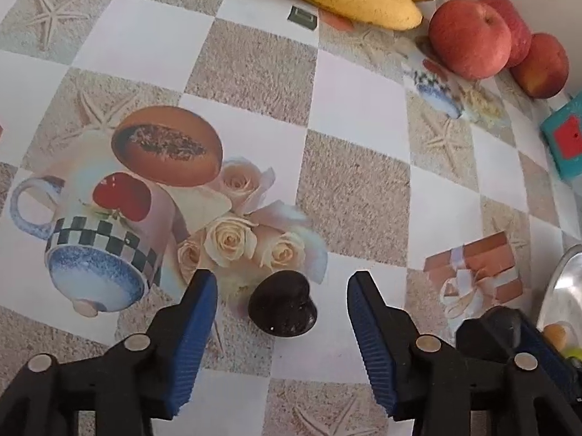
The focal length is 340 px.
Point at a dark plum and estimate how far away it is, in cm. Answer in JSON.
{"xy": [283, 304], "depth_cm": 12.4}
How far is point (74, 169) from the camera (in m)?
0.134
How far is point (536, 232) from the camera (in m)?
0.221
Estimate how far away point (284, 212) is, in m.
0.159
